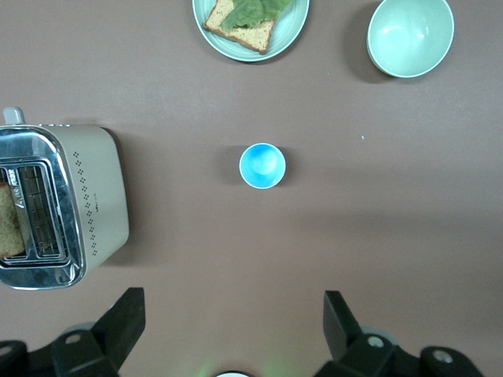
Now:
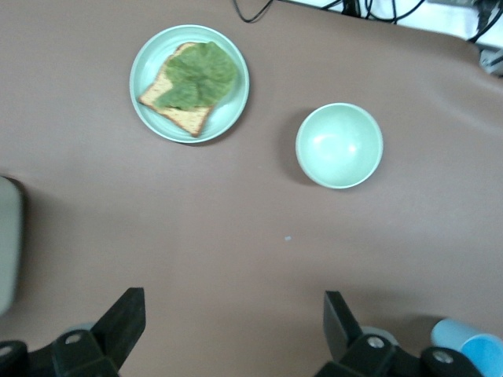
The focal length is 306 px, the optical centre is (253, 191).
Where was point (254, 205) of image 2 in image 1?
[328, 111]
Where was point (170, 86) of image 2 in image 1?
[232, 6]
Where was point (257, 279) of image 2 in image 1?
[340, 179]
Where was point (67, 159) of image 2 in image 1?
[146, 99]
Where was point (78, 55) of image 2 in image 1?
out of view
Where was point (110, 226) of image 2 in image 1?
[198, 155]
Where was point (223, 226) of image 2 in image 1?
[302, 136]
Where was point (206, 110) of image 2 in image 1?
[270, 24]
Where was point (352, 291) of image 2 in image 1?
[429, 177]
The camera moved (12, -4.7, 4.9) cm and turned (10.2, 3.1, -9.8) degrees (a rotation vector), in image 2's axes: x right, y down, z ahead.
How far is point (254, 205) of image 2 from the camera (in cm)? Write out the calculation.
In image 1: (328, 111)
Lens distortion: small
Corrected for the turn = (328, 111) rotated by (-10.2, -3.1, 9.8) degrees = (316, 179)
Disparity in x = 316 − 254 = 62 px
Pixels from centre = 316 − 253 = 63 px
Depth = (focal length × move right − pixels from centre × move ahead) ÷ disparity = (306 × 12 − 63 × 4.9) ÷ 62 = (3672 − 308.7) ÷ 62 = 3363.3 ÷ 62 = 54.2 cm
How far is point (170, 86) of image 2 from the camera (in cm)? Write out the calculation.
In image 1: (232, 6)
Lens distortion: small
Corrected for the turn = (232, 6) rotated by (-10.2, -3.1, 9.8) degrees = (243, 71)
Disparity in x = 243 − 170 = 73 px
Pixels from centre = 243 − 253 = -10 px
Depth = (focal length × move right − pixels from centre × move ahead) ÷ disparity = (306 × 12 − (-10) × 4.9) ÷ 73 = (3672 − (-49)) ÷ 73 = 3721 ÷ 73 = 51.0 cm
